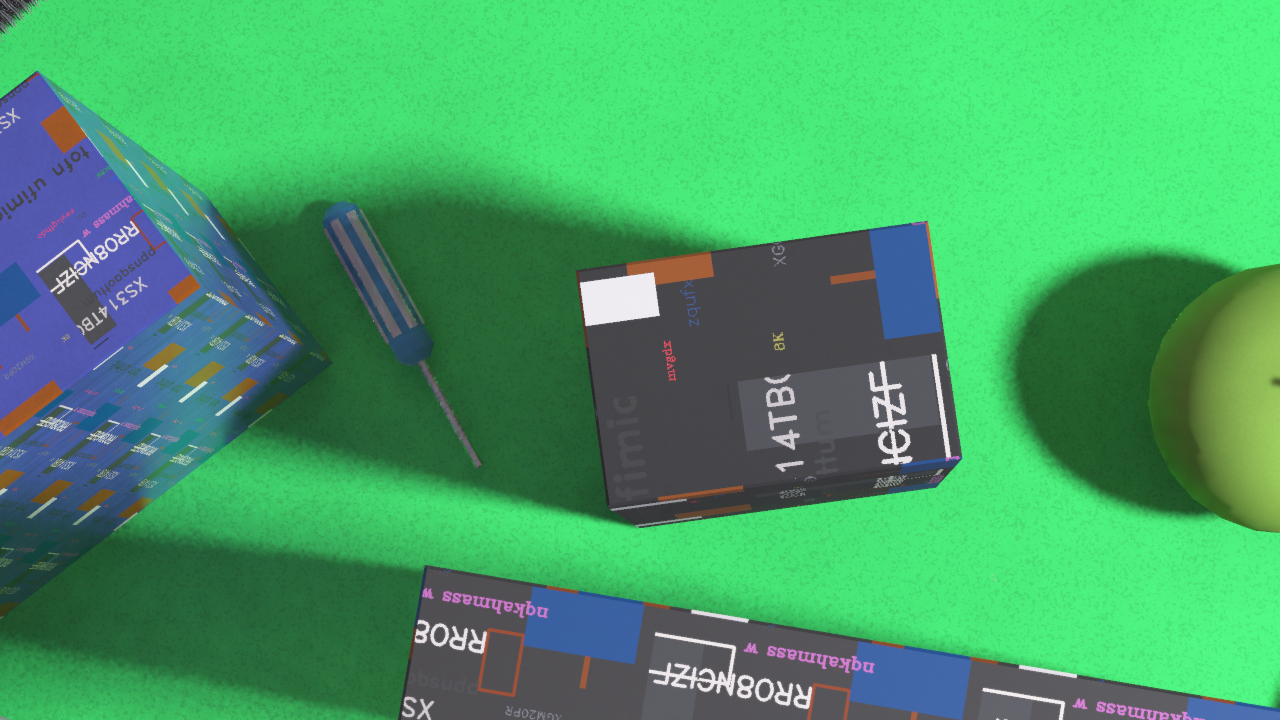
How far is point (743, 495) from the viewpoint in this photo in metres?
0.846

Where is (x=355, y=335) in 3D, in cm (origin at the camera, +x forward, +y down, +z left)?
(98.2, -0.8, 9.2)

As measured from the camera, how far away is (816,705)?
0.683 meters

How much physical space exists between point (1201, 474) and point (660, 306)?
194 millimetres

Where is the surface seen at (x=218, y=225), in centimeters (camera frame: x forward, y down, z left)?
(94.8, -4.2, 13.1)

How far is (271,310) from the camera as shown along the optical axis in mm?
906

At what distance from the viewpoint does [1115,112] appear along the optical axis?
97.5 centimetres

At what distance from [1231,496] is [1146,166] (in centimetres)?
12.3

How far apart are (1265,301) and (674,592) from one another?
208mm

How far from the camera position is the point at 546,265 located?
0.980m

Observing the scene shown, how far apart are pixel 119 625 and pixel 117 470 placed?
3.83 inches

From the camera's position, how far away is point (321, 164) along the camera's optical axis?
98.7 centimetres

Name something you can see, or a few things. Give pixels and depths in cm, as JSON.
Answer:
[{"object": "screwdriver", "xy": [387, 301], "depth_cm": 96.9}]

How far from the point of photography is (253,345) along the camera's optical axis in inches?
34.31

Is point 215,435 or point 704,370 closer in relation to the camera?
point 704,370

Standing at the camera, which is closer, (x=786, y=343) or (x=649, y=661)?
(x=649, y=661)

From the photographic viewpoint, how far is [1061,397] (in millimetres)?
968
